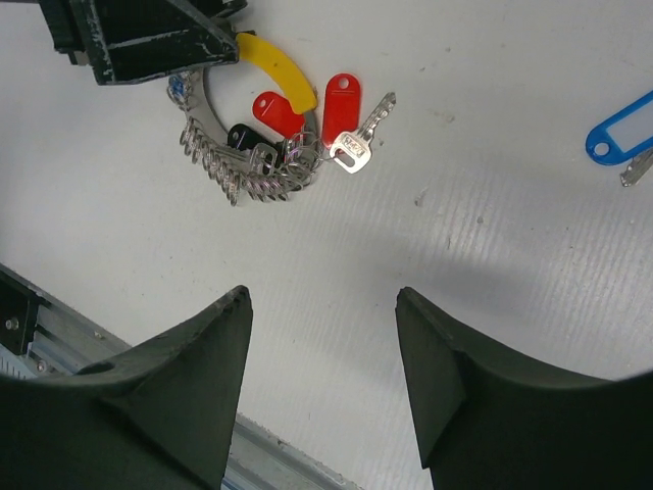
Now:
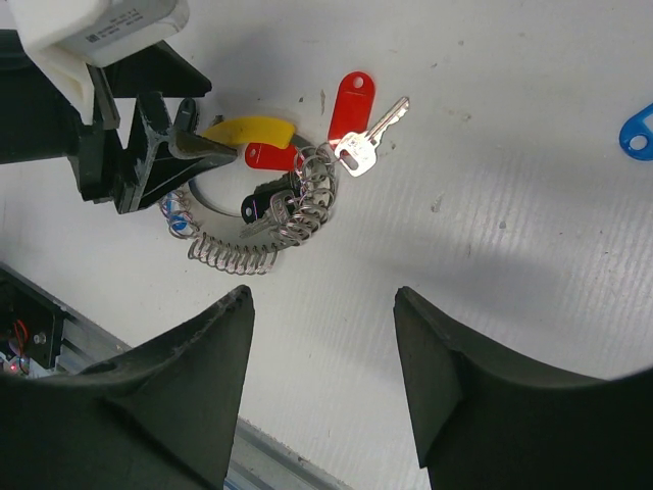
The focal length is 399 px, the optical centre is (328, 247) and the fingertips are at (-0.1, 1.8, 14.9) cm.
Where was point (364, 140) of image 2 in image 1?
[357, 137]
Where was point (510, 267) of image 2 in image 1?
[486, 260]
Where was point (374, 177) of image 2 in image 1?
[363, 171]
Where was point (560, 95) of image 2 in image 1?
[535, 103]
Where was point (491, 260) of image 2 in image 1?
[468, 252]
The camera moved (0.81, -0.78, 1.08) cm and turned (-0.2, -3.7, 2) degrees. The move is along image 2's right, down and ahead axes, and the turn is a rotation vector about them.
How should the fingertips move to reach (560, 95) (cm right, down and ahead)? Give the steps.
In image 1: (535, 103)
Lens distortion: small
Corrected for the turn = (535, 103) rotated by (0.2, 3.7, -2) degrees = (564, 88)
Parallax in y = 88 − 95 = -7 px, too small to triangulate
Depth by eye ≈ 18.6 cm
Right of the camera ≈ 11.0 cm
Down from the camera ≈ -7.2 cm
Offset = (right, down, depth) − fingertips = (11.0, -7.2, 18.6) − (-0.1, 1.8, 14.9) = (11.1, -9.0, 3.7) cm
Between the fingers? no
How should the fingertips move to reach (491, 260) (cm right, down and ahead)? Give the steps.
In image 1: (468, 252)
Lens distortion: small
Corrected for the turn = (468, 252) rotated by (0.2, 3.7, -2) degrees = (498, 245)
Parallax in y = 245 − 260 = -15 px
Pixels from centre = 245 − 247 = -2 px
Depth = (focal length × move down − pixels from centre × move ahead) / parallax = (399 × (-0.78) − (-2) × 1.08) / (-15) = (-311.22 − (-2.16)) / (-15) = -309.06 / (-15) = 20.6 cm
Right of the camera = (x − centre x) × depth / focal length = (491 − 328) × 20.6 / 399 = 8.4 cm
Down from the camera = (y − centre y) × depth / focal length = (260 − 247) × 20.6 / 399 = 0.7 cm
Offset = (right, down, depth) − fingertips = (8.4, 0.7, 20.6) − (-0.1, 1.8, 14.9) = (8.5, -1.1, 5.7) cm
Between the fingers? no
